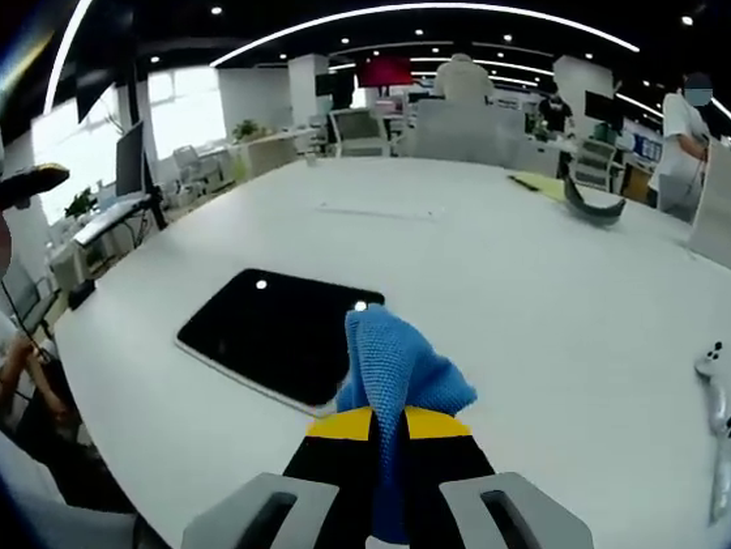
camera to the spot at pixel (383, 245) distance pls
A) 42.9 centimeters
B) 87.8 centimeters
A
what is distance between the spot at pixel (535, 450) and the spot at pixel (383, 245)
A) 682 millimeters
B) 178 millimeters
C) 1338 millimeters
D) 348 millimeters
D
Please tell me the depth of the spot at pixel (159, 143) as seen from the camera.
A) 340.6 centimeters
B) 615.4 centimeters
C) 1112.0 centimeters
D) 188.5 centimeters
A
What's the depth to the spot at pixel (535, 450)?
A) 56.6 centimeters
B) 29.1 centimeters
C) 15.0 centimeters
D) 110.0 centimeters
C
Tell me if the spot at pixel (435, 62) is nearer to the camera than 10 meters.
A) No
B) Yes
B
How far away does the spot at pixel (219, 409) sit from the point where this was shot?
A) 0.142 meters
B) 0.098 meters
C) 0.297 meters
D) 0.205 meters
D
